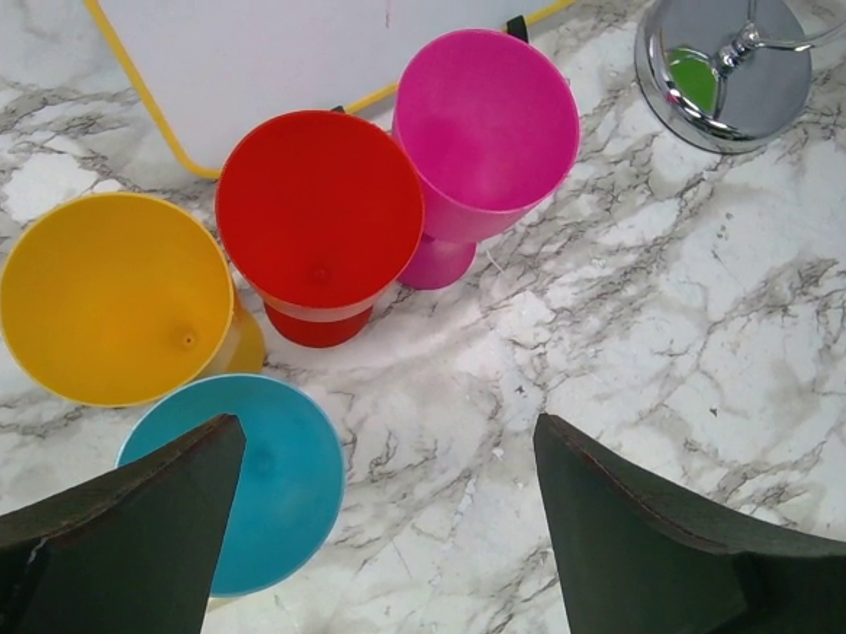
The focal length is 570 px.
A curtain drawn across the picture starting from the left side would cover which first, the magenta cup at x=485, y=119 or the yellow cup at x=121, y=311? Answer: the yellow cup
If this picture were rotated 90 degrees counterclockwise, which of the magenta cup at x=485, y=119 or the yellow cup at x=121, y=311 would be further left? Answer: the magenta cup
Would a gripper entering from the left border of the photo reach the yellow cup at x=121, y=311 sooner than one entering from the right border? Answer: yes
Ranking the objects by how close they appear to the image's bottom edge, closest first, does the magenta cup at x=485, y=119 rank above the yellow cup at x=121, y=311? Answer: no
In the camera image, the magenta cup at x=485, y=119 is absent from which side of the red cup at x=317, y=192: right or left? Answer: left
